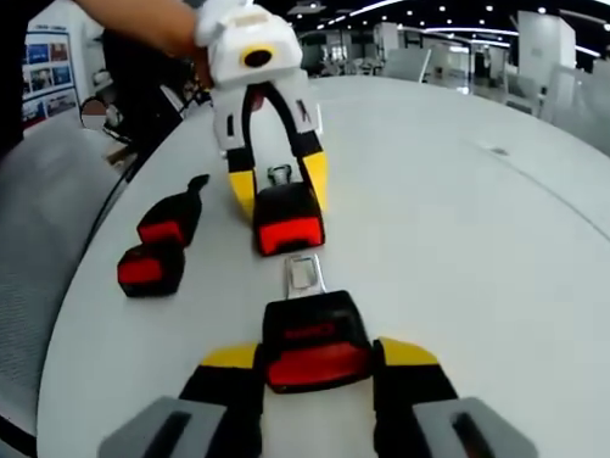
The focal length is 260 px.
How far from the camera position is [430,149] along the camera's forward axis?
0.330m

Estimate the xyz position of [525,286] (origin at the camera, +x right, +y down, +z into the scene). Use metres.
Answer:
(0.158, 0.042, 0.130)

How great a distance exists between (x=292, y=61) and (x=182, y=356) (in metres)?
0.225

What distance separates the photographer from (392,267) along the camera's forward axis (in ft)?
0.554

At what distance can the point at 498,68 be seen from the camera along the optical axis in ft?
11.097

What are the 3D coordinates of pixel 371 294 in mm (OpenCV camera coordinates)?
(42, 41, 153)

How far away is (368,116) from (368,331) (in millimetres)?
484

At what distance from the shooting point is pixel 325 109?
598 millimetres

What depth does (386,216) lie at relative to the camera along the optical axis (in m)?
0.215

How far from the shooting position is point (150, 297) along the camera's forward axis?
0.168m

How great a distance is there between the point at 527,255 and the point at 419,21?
6.674 meters

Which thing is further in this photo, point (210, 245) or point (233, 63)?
point (210, 245)

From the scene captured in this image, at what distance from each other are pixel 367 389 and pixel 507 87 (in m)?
3.140

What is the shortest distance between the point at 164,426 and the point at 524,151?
52.8cm

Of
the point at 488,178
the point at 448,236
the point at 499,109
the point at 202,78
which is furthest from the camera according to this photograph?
the point at 499,109

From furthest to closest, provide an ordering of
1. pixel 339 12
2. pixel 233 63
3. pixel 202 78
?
pixel 339 12 → pixel 202 78 → pixel 233 63

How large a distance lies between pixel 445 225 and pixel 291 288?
0.138 metres

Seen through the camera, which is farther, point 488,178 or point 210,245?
point 488,178

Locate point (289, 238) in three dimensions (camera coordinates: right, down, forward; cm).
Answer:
(-1.1, 0.6, 17.9)

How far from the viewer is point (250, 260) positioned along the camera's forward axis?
192mm

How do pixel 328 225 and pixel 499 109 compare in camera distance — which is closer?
pixel 328 225

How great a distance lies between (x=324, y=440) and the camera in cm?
8.7

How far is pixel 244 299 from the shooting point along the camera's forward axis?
0.531 feet
